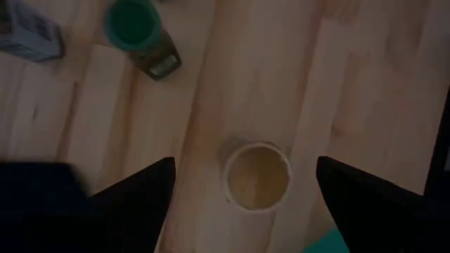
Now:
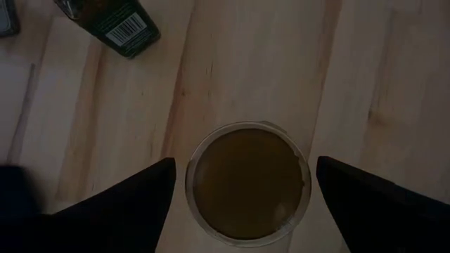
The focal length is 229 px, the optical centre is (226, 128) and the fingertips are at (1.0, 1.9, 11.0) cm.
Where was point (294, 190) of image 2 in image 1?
[282, 182]
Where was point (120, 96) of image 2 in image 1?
[149, 110]
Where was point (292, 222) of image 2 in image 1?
[277, 204]
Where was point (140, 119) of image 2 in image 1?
[166, 127]
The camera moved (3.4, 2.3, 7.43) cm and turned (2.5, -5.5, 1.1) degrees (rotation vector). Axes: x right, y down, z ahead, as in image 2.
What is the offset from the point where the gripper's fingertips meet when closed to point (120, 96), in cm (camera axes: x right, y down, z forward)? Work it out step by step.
In image 1: (149, 110)
Lens distortion: small
Without the rotation = (149, 110) rotated by (-2.5, 5.5, -1.1) degrees = (173, 122)
Shift in x = 173 - 120 = 53 px
Pixels from centre = 173 - 226 = -53 px
Depth = (focal length · move right - pixels from centre · move ahead) / shift = (229 · 3.4 - (-53) · 7.43) / 53 = (778.6 - (-393.79)) / 53 = 1172.39 / 53 = 22.1 cm
Right of the camera = (x - centre x) · depth / focal length = (120 - 226) · 22.1 / 229 = -10.2 cm
Down from the camera = (y - centre y) · depth / focal length = (96 - 128) · 22.1 / 229 = -3.1 cm
From the fingertips = (right, down, depth) - fingertips = (-10.2, -3.1, 22.1) - (1.0, 1.9, 11.0) = (-11.2, -5.0, 11.1) cm
Is that point where the fingertips would close? no
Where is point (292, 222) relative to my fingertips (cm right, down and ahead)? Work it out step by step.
In image 1: (277, 204)
Lens distortion: small, but the shift is too small to rely on once the turn is undone
Depth ≈ 9.8 cm
Right of the camera = (x - centre x) · depth / focal length = (292 - 226) · 9.8 / 229 = 2.8 cm
Down from the camera = (y - centre y) · depth / focal length = (222 - 128) · 9.8 / 229 = 4.0 cm
From the fingertips = (right, down, depth) - fingertips = (2.8, 4.0, 9.8) - (1.0, 1.9, 11.0) = (1.8, 2.1, -1.2) cm
Is that point where the fingertips would close? maybe
